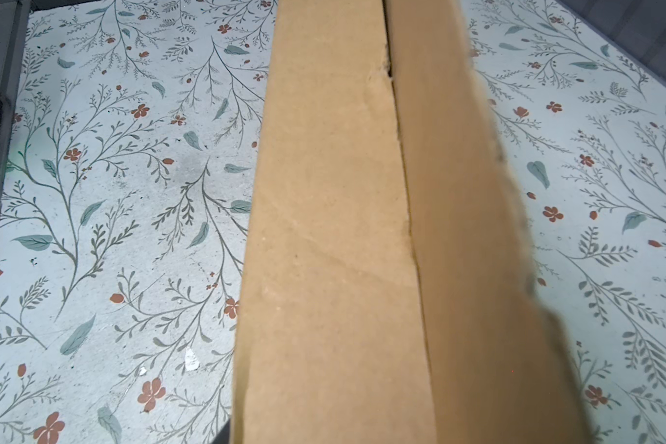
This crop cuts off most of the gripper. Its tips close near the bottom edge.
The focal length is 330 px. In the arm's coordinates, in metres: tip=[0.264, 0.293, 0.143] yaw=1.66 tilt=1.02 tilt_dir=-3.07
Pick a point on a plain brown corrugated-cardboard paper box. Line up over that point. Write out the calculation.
Plain brown corrugated-cardboard paper box: at (411, 427)
Spot straight below the gripper: (333, 427)
Offset right in the image ≈ 0.016 m
Offset up in the image ≈ -0.001 m
Image right, in the arm's axes = (cos(yaw), sin(yaw)) = (cos(1.66), sin(1.66)) = (-0.089, 0.996)
Image up, in the arm's axes = (-sin(yaw), cos(yaw)) = (-0.996, -0.089)
Move = offset right * image right + offset up * image up = 0.016 * (-0.089, 0.996) + (-0.001) * (-0.996, -0.089) = (0.000, 0.016) m
Goal = tip + move = (0.264, 0.293) + (0.000, 0.016) = (0.264, 0.309) m
Distance to move = sqrt(0.000^2 + 0.016^2) = 0.016 m
Lined up already (within 0.02 m)? 0.016 < 0.02, so yes
